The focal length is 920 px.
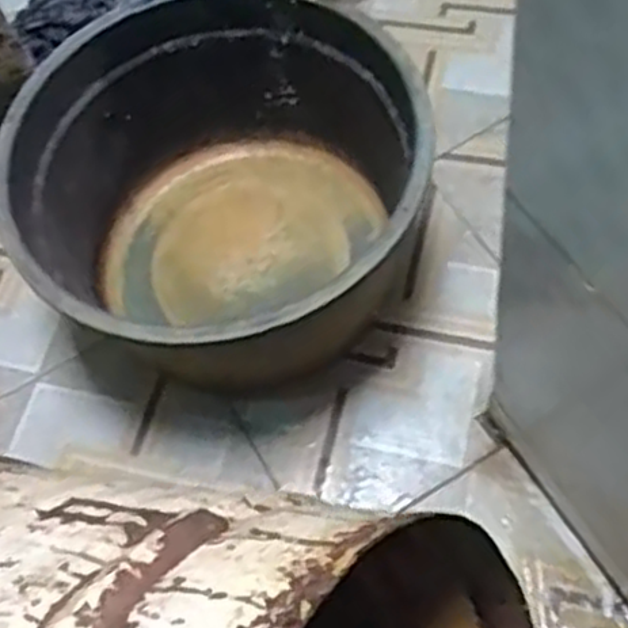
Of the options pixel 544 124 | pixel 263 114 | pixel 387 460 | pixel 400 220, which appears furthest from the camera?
pixel 263 114

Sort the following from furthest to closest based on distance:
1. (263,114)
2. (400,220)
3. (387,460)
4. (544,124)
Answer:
(263,114)
(387,460)
(400,220)
(544,124)

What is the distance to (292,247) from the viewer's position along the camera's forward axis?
51.59 inches

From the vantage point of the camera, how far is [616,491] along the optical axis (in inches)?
39.04

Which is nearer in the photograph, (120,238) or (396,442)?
(396,442)

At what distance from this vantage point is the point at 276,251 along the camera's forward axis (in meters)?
1.31

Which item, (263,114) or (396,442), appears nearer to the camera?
(396,442)

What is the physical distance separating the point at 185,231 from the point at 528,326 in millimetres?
543

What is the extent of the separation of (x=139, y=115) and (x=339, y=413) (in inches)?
18.54

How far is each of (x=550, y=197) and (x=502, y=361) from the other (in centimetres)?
40.3

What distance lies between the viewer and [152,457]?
1179mm

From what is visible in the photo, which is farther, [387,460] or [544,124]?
[387,460]

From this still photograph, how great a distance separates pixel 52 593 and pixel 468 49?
44.48 inches

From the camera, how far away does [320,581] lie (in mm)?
456

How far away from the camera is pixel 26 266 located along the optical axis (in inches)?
39.74

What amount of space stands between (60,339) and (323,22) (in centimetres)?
55.0

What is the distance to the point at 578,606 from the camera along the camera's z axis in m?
1.02

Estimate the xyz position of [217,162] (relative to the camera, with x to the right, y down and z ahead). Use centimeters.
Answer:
(-13.9, -21.9, 131.7)

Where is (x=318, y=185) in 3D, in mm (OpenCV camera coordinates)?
(6, -184, 1305)

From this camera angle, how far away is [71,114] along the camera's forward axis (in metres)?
1.15

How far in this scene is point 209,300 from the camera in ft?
4.22

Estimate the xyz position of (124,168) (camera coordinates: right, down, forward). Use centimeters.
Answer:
(-25.9, -19.8, 124.8)

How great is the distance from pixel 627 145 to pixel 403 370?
681 mm
